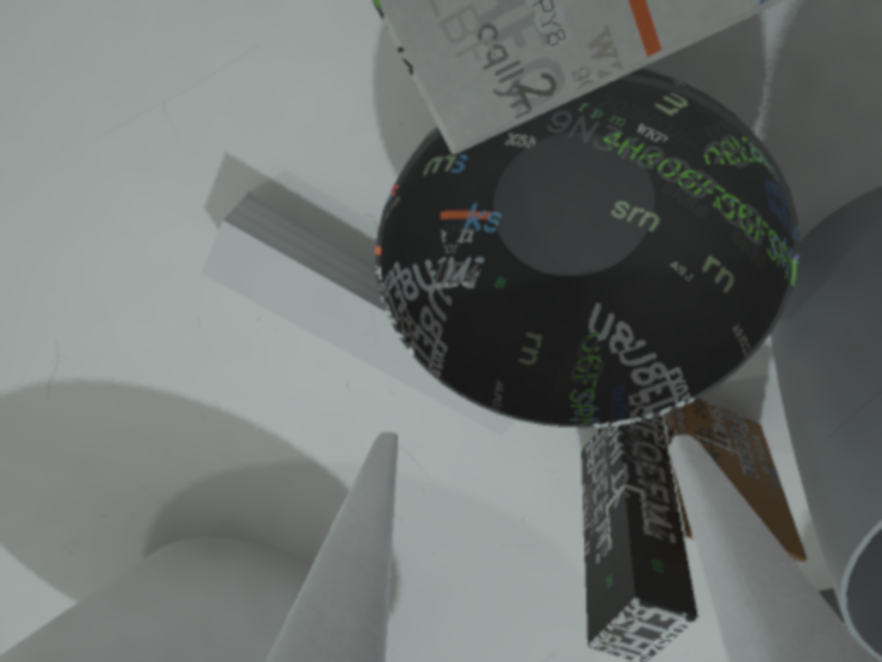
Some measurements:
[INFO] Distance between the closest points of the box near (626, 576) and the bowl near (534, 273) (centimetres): 2.8
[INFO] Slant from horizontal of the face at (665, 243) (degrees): 36
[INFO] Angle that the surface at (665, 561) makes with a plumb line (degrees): 0
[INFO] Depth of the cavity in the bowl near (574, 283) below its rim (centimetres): 3.8
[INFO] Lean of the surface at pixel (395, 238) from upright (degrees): 14
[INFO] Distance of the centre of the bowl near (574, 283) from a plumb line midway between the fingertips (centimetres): 1.3
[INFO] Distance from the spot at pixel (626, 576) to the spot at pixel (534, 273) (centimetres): 8.8
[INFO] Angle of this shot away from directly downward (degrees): 38
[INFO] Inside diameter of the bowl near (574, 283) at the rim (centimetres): 9.1
